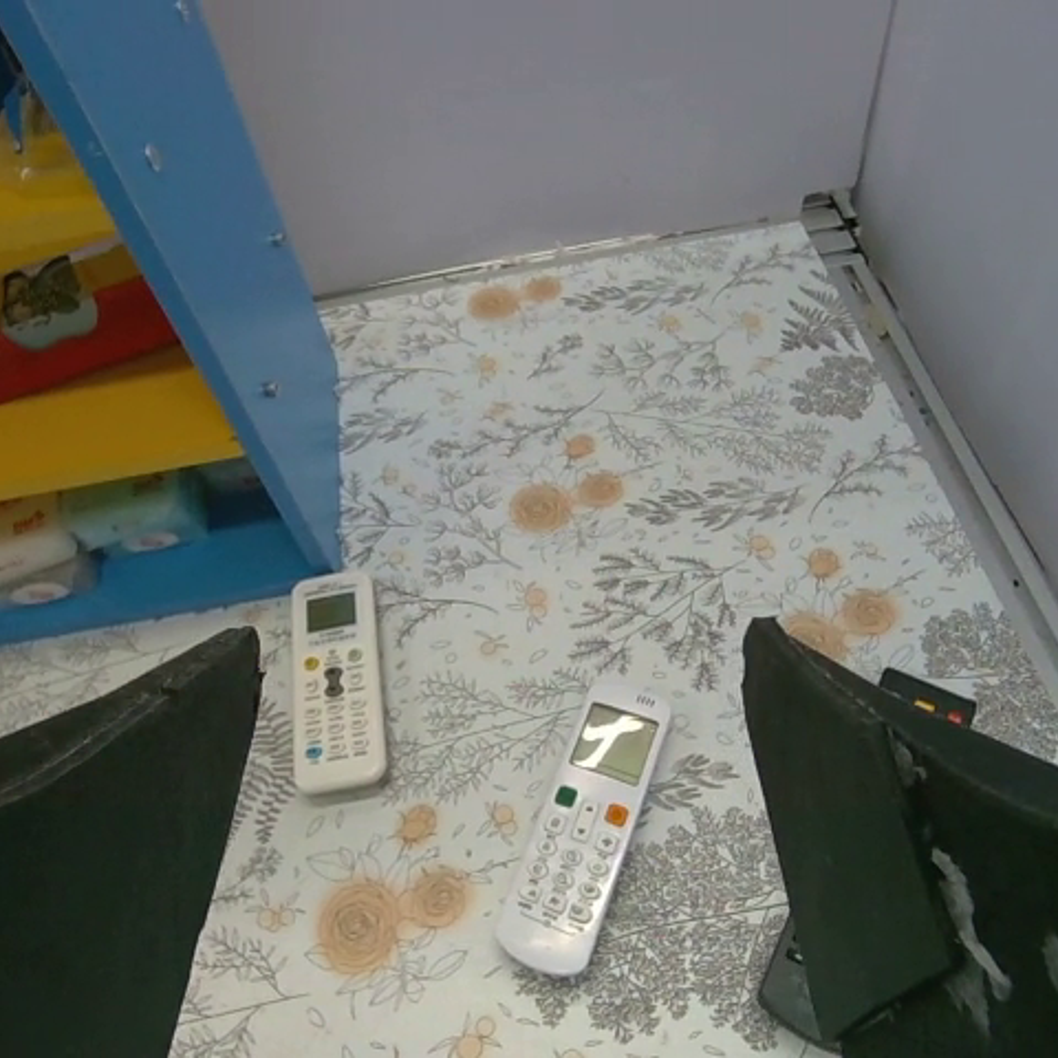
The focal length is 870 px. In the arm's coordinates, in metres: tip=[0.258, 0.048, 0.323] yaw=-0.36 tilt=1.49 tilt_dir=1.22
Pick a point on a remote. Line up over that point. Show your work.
Remote: at (554, 909)
Going straight down, the gripper lands at: (590, 954)
Gap right in the image: about -0.016 m
Gap up in the image: about 0.020 m
Image right, in the arm's axes = (cos(yaw), sin(yaw)) = (cos(-0.36), sin(-0.36)) = (0.936, -0.352)
Image up, in the arm's axes = (-sin(yaw), cos(yaw)) = (0.352, 0.936)
Move = gap right * image right + gap up * image up = -0.016 * (0.936, -0.352) + 0.020 * (0.352, 0.936) = (-0.008, 0.024) m
New position = tip + move = (0.258, 0.048) + (-0.008, 0.024) = (0.250, 0.072) m
Length of the move = sqrt((-0.008)^2 + 0.024^2) = 0.025 m
Lined up before moving (within 0.02 m)? 0.025 >= 0.02, so no
